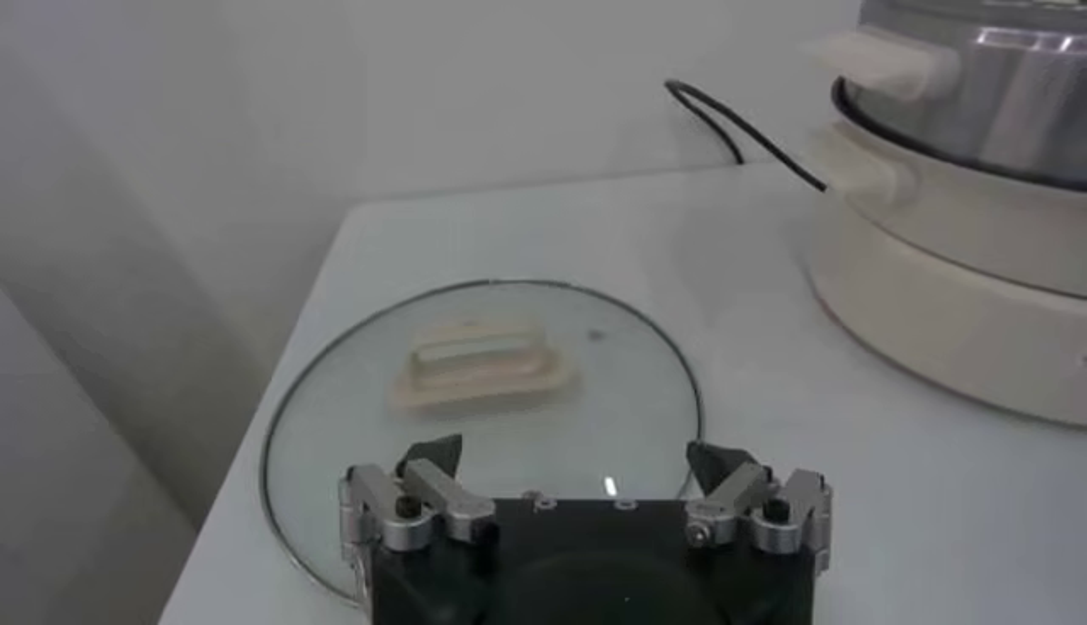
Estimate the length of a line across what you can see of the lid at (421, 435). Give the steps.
Real size ≈ 28.0 cm
Opposite edges: (262, 485), (680, 354)
Size in the image = √((680 - 262)² + (485 - 354)²) = 438 px
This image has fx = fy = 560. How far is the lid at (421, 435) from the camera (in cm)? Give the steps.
Depth = focal length × real size / size in the image = 560 × 28.0 / 438 = 35.8 cm
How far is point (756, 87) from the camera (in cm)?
59.9
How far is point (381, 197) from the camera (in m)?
0.623
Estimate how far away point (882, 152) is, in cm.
32.5
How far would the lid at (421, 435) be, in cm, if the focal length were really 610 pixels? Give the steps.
Depth = focal length × real size / size in the image = 610 × 28.0 / 438 = 39.0 cm
